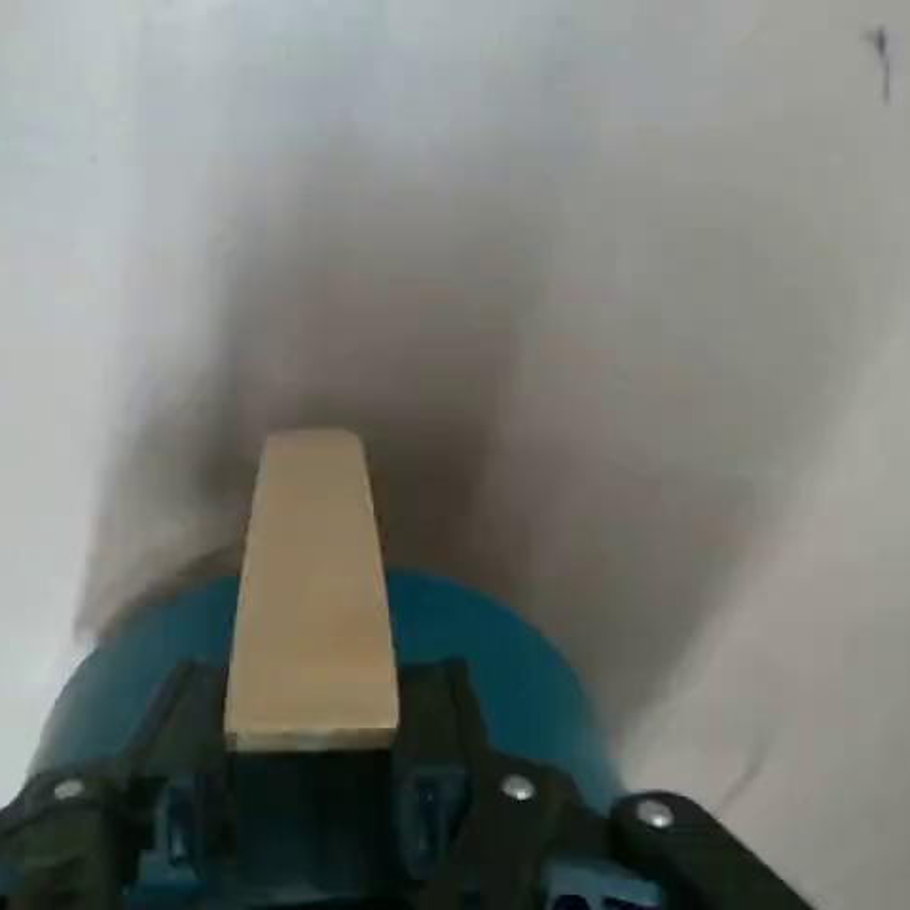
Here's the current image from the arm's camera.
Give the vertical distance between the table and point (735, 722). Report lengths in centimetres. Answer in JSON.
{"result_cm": 0.0}
